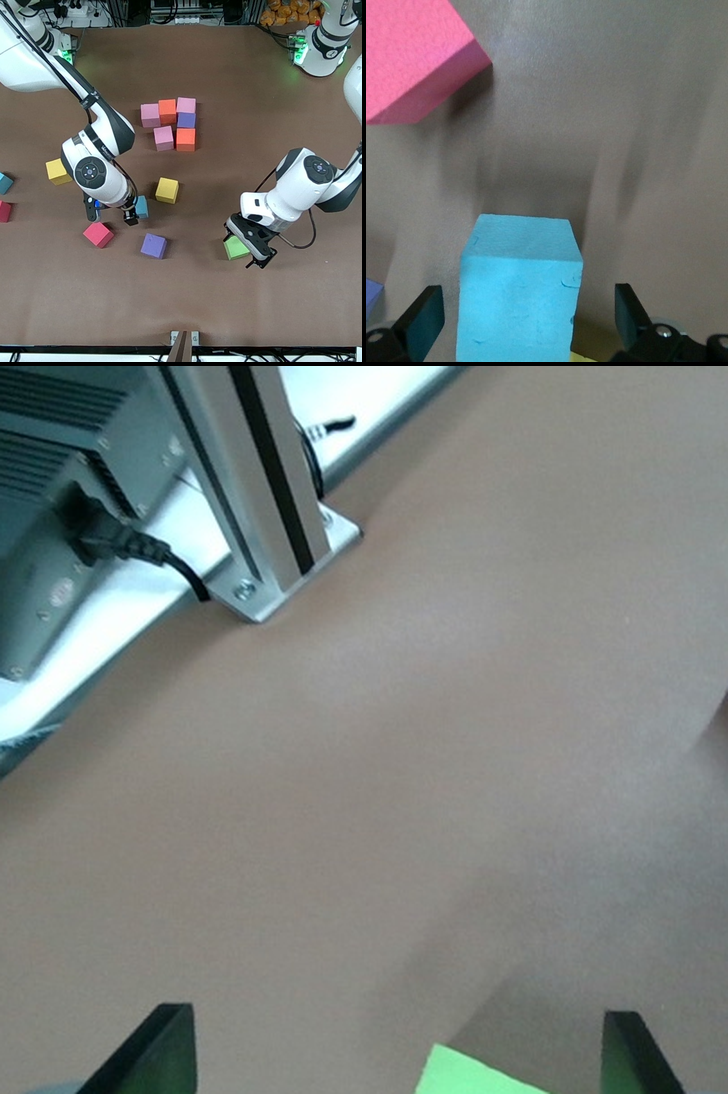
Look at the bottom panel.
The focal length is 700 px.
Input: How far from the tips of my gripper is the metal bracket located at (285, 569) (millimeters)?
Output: 268mm
